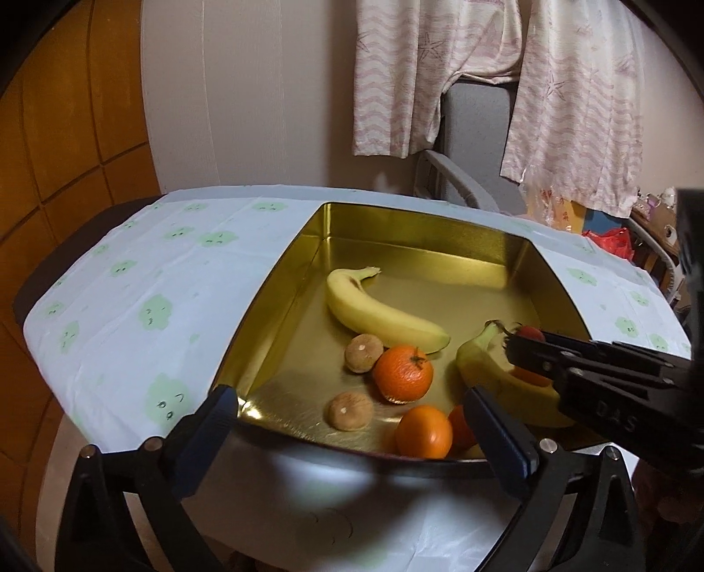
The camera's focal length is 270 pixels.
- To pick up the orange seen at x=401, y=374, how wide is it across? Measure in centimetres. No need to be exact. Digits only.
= 4
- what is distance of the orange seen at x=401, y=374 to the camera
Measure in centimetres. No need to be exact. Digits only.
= 17
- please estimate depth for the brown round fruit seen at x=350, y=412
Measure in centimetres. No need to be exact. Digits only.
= 15
